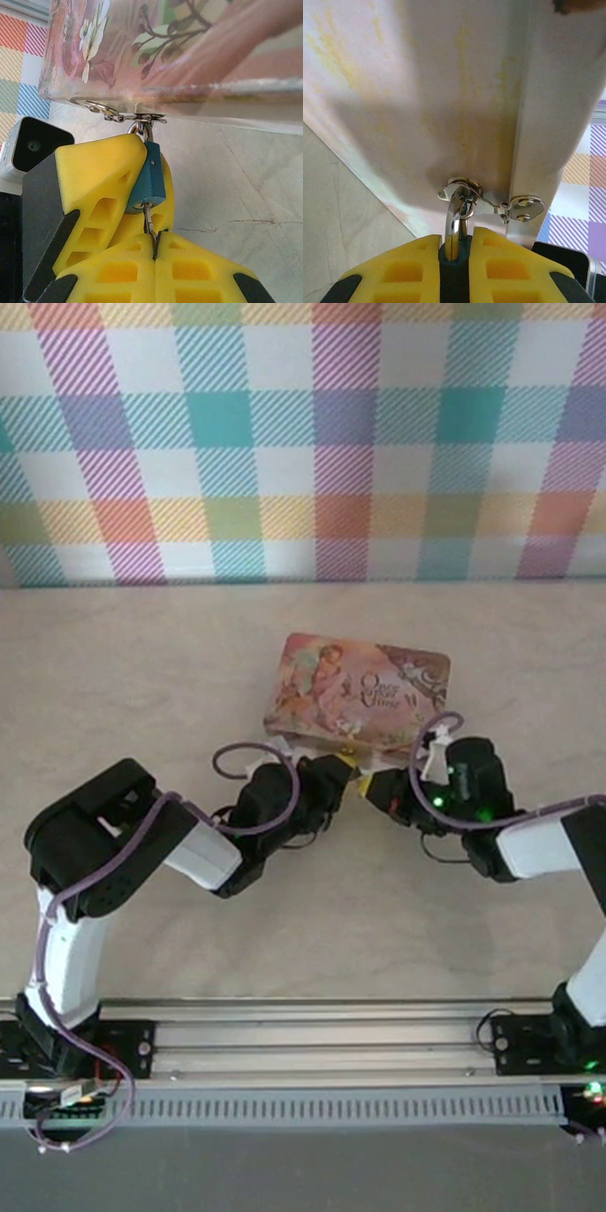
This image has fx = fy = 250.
Q: distance between the silver shackle at (149, 132) and the thin silver metal key at (149, 224)? Roughly is fine.
39 millimeters
Between the point at (123, 26) and the silver shackle at (149, 132), how much farther out is the latter? Roughly is fine.
25 millimeters
Find the distance between the thin silver metal key at (149, 224) and the camera. Roughly is fine.
98 millimeters
How much is the distance from the point at (144, 211) to the point at (163, 210)? Roughly is fine.
17 millimeters
Which is farther away in this picture, the point at (144, 211) or the point at (159, 257)?
the point at (144, 211)
Say the depth of the point at (96, 237). Roughly is fine.
99 millimeters
How far away from the viewer does the point at (194, 203) sit? Roughly is fine.
159 millimeters
